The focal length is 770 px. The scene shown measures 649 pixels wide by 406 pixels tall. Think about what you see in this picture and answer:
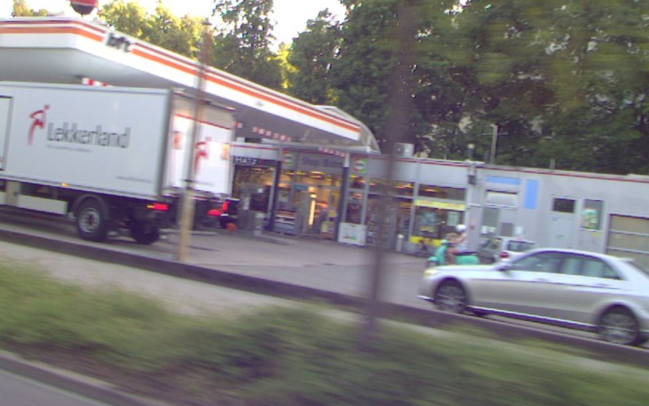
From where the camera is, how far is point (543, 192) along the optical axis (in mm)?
32257

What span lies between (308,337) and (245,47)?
182ft

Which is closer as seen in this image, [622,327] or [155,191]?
[622,327]

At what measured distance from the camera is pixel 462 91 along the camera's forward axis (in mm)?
53788

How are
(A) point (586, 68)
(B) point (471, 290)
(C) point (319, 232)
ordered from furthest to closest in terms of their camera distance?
1. (C) point (319, 232)
2. (B) point (471, 290)
3. (A) point (586, 68)

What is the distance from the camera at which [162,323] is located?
6.99 meters

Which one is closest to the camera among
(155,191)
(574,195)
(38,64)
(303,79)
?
(155,191)

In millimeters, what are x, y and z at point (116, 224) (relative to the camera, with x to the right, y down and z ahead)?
(-5149, 527, 18846)

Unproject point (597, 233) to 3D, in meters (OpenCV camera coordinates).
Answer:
(10.72, 1.15, 31.15)

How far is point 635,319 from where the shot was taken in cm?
1251

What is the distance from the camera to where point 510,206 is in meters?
32.8

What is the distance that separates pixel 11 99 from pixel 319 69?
35.3 meters

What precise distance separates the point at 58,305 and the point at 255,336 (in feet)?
6.48

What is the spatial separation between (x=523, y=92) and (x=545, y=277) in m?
47.0

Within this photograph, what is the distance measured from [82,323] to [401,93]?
3.46 metres

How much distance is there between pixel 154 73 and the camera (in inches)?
855

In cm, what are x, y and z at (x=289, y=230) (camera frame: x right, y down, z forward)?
(-170, 127, 3697)

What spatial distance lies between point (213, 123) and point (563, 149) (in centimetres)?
3461

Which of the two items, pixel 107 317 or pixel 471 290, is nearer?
pixel 107 317

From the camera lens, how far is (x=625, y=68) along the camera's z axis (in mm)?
6680

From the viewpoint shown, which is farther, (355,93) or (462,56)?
(355,93)

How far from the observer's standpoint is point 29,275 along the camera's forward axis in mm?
8794

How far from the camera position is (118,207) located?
749 inches
